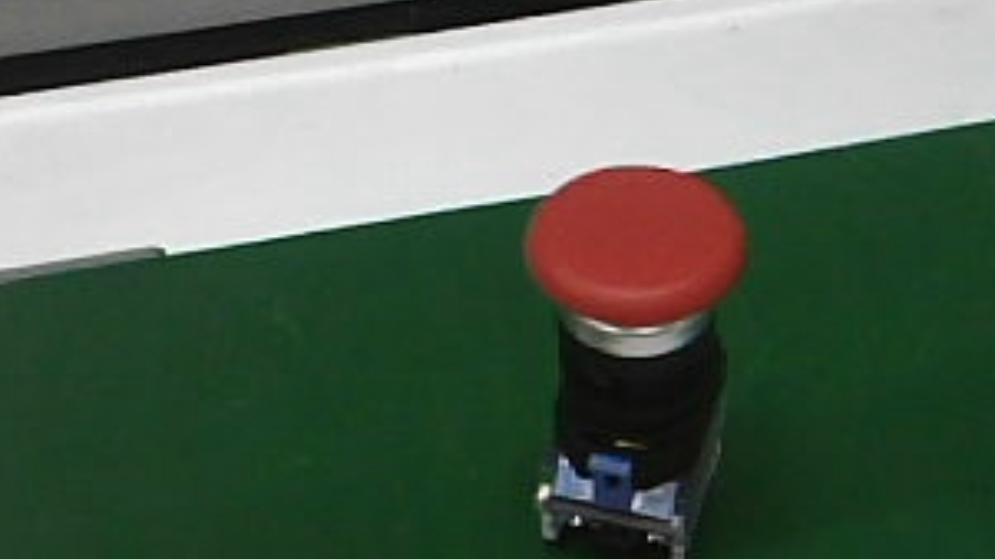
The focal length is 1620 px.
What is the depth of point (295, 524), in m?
0.336
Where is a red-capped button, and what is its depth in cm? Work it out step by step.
Position in the image: (639, 249)
Edges: (527, 246), (745, 246)
Apparent span = 745 - 527 = 218 px
Physical span ≈ 3.6 cm
Depth = focal length × physical span / apparent span = 1620 × 3.6 / 218 = 26.8 cm
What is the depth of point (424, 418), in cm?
35.3
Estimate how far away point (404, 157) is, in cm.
51.4
